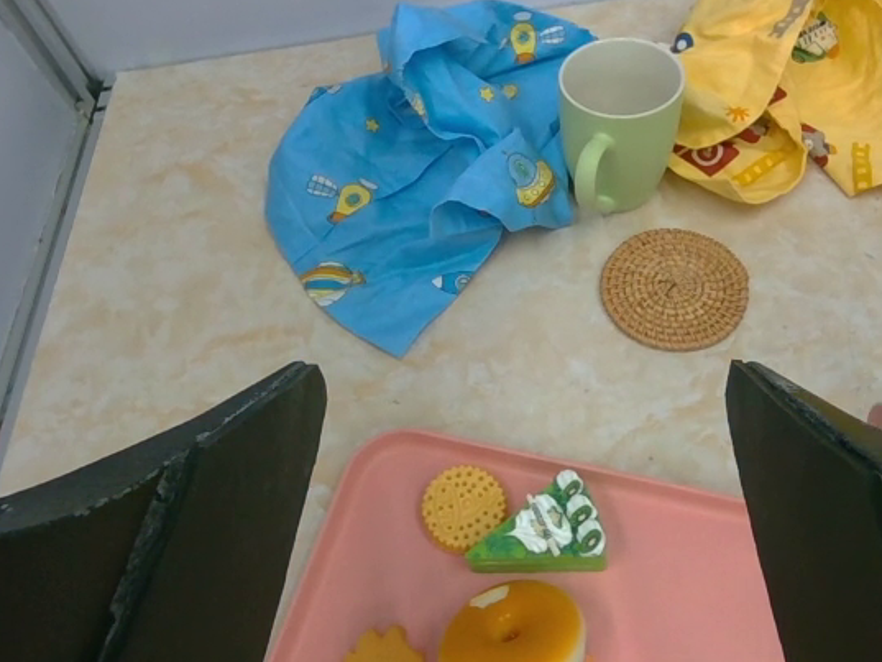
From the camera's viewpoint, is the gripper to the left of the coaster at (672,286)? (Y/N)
Y
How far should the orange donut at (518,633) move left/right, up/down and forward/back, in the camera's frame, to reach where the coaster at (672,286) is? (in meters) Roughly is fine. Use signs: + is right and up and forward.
(+0.10, +0.16, +0.15)
